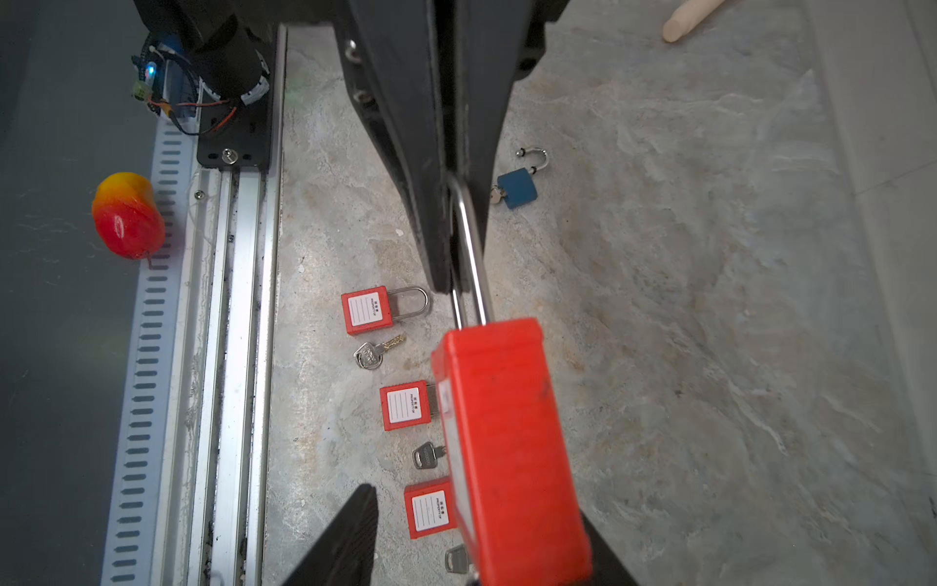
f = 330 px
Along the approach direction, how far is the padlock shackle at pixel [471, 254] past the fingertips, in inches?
0.6 in

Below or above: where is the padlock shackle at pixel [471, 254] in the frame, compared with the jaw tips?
above

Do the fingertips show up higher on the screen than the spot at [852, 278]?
no

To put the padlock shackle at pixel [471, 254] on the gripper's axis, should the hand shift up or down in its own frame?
up

